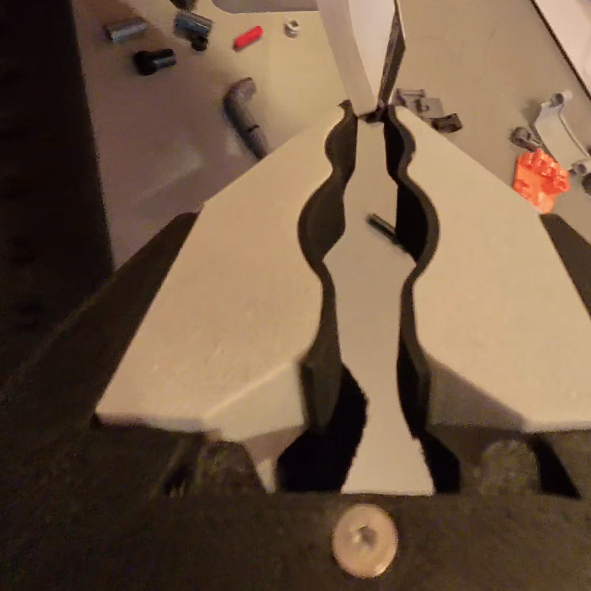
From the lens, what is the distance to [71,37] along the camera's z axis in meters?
0.215

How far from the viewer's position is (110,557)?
0.190 feet

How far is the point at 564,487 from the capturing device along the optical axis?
62mm

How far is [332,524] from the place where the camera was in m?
0.057

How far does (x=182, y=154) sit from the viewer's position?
228 mm

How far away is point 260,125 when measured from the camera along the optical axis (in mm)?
240

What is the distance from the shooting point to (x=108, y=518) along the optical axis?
6.0 centimetres

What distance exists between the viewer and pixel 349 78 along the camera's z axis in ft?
0.407

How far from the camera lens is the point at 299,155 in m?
0.106
